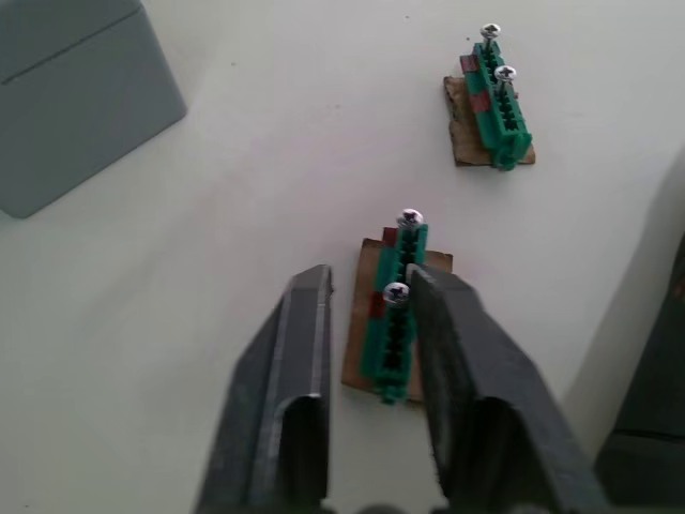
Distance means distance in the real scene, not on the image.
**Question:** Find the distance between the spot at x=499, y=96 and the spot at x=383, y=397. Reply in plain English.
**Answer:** The straight-line distance between the spot at x=499, y=96 and the spot at x=383, y=397 is 0.10 metres.

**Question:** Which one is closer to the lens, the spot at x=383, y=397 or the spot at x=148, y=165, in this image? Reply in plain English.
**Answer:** From the camera's viewpoint, the closer of the spot at x=383, y=397 and the spot at x=148, y=165 is the spot at x=383, y=397.

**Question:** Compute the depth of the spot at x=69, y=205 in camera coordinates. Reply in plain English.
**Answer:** Seen from the camera, the spot at x=69, y=205 lies at a depth of 0.14 metres.

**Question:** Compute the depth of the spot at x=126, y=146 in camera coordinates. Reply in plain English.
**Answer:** The z-distance from the camera to the spot at x=126, y=146 is 0.15 metres.

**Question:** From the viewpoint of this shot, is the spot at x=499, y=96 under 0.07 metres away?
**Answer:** No

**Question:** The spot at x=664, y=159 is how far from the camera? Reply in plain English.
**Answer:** The distance between the camera and the spot at x=664, y=159 comes out to 0.15 metres.

